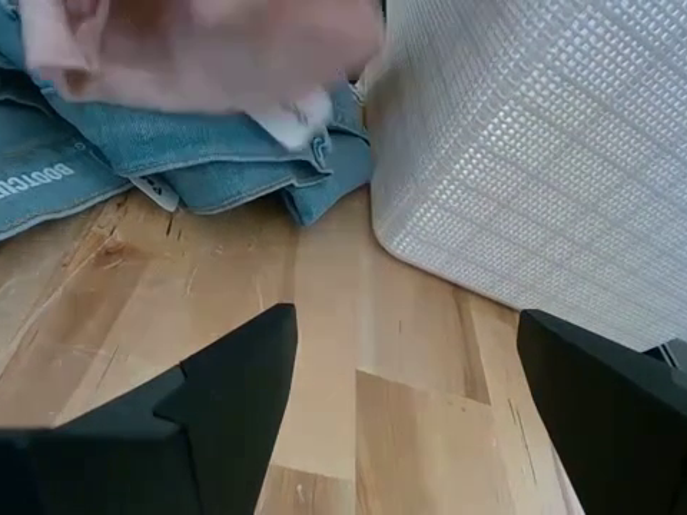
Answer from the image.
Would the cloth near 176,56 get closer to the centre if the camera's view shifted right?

No.

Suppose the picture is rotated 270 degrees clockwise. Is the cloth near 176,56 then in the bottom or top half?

Bottom.

